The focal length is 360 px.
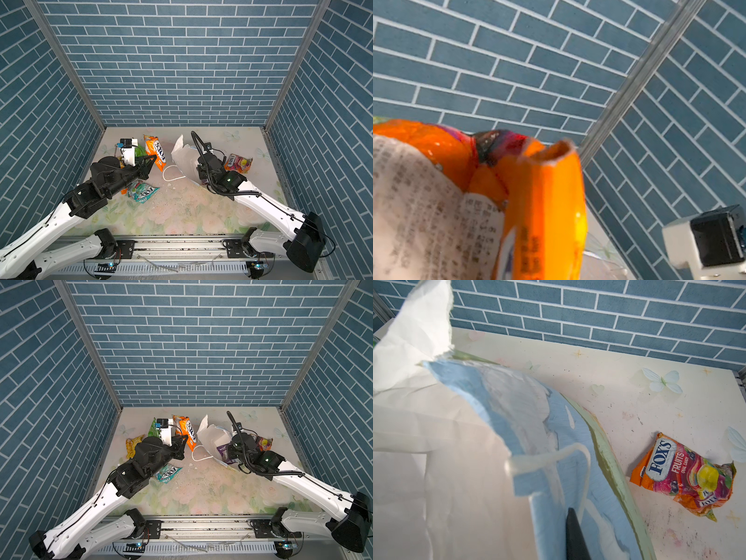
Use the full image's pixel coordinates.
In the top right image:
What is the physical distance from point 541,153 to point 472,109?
0.659 metres

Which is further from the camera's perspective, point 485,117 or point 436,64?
point 485,117

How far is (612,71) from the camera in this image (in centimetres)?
87.3

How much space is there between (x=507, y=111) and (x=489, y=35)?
0.173 meters

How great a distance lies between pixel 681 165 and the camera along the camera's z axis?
2.711 feet

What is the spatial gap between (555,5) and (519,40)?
82 mm

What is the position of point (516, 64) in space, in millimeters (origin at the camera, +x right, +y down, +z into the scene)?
(-87, -127, 709)

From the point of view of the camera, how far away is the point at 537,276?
0.068m

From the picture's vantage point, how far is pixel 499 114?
0.761 metres

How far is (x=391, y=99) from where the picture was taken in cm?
60.6

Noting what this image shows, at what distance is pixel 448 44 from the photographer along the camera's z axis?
60.5 centimetres

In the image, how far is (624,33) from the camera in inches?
32.28

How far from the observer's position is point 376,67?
1.837ft

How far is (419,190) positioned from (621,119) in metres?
0.878

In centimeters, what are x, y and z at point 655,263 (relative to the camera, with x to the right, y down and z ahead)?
(22.0, 27.5, 83.7)

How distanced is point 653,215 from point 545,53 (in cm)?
42.5

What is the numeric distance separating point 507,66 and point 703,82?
41.2cm

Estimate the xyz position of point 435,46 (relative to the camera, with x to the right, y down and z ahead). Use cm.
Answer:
(-20.5, -13.8, 59.4)

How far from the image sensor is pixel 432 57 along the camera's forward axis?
0.604 meters
